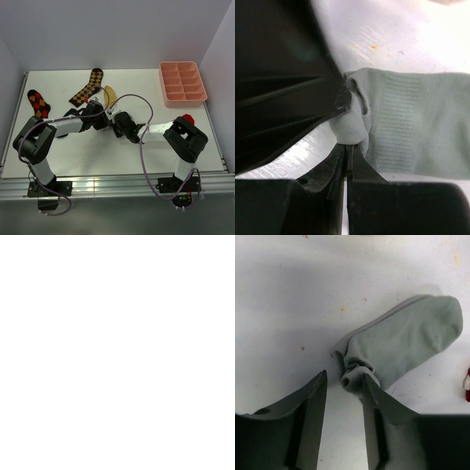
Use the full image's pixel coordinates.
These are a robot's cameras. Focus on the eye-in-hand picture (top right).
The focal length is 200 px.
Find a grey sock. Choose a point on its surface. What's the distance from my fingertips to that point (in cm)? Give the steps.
Where the fingertips would meet: at (348, 145), depth ≈ 14.9 cm
Grey sock: at (428, 132), depth ≈ 15.1 cm
Ahead = object depth - fingertip depth = 15.1 - 14.9 = 0.2 cm
Right of the fingertips ≈ 6.0 cm
Down from the fingertips ≈ -1.0 cm
Distance = √(ahead² + right² + down²) = √(0.2² + 6.0² + (-1.0)²) = 6.1 cm
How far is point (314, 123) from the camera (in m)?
0.097
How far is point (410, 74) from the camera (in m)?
0.153
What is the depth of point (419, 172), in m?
0.152
